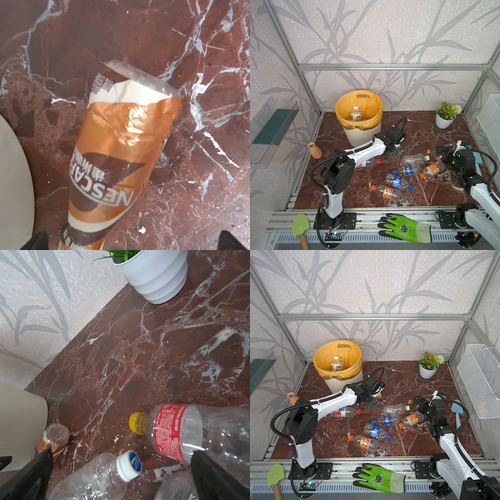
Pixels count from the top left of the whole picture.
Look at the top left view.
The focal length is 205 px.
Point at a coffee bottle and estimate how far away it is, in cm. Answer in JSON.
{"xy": [119, 148], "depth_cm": 11.8}
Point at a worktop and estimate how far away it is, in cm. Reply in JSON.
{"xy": [157, 24], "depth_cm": 16.8}
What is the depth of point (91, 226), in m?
0.14
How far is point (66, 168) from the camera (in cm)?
19.7
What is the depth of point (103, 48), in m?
0.18
